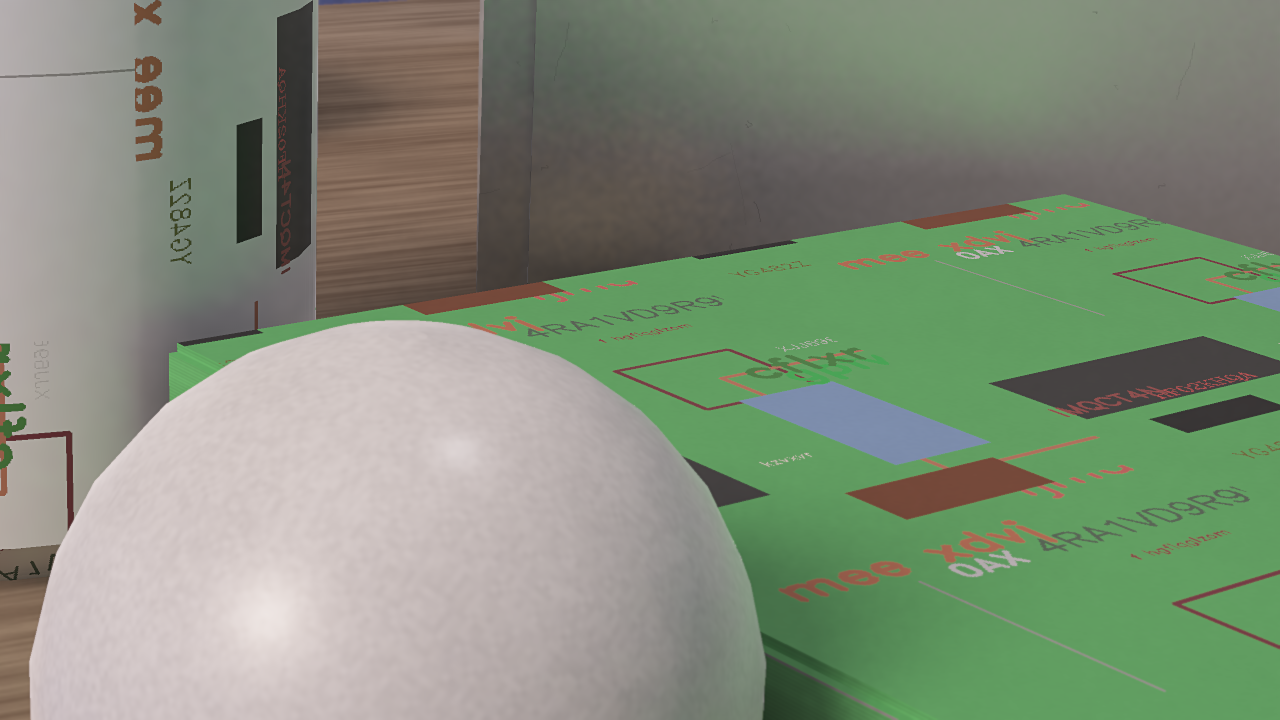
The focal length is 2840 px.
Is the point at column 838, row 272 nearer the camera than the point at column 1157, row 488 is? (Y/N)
N

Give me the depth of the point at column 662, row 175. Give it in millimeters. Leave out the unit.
400

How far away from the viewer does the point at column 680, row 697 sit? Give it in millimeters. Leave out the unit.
204

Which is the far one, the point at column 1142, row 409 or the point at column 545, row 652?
point at column 1142, row 409

